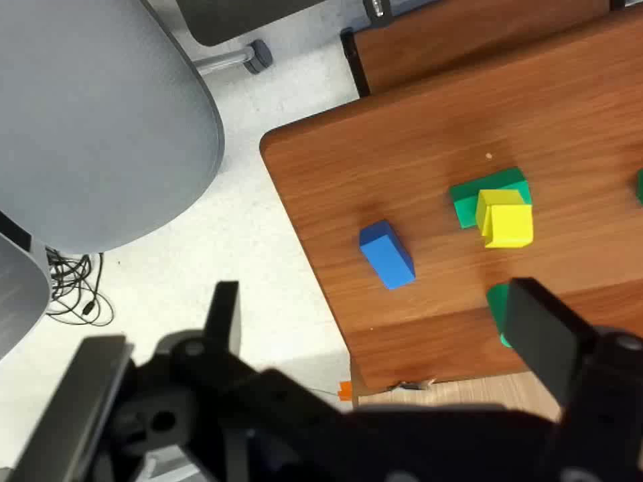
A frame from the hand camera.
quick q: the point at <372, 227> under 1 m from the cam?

yes

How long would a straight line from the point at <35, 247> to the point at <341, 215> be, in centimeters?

78.1

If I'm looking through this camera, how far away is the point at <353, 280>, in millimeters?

531

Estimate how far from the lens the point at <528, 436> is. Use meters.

0.089

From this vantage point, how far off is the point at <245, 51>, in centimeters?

106.6

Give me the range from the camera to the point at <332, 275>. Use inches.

20.9

